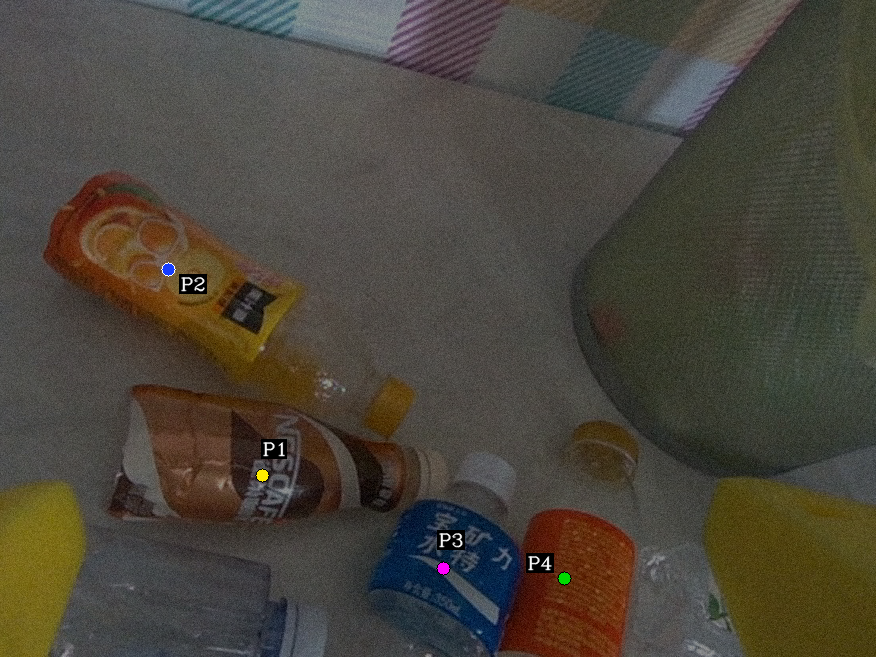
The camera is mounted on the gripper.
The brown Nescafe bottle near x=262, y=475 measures 2.0 in across.
